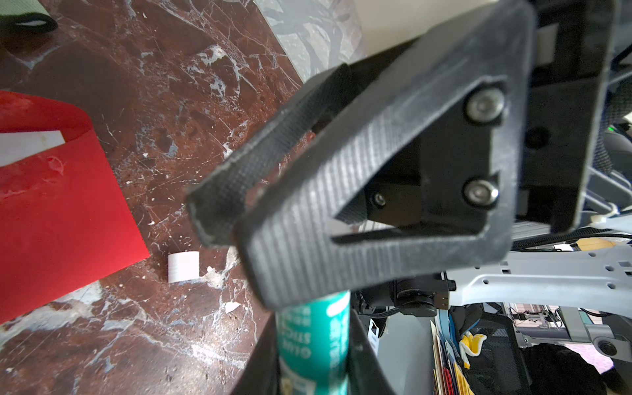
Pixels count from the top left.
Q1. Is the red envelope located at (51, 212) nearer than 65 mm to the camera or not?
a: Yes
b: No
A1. b

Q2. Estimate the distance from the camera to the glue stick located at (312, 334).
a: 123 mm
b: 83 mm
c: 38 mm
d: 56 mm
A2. d

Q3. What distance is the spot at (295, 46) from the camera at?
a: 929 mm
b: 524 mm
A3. b

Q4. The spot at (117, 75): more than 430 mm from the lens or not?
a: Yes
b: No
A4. b

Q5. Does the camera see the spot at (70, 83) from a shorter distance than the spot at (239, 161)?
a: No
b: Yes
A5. a

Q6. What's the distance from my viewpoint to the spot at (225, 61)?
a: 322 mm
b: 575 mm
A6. a

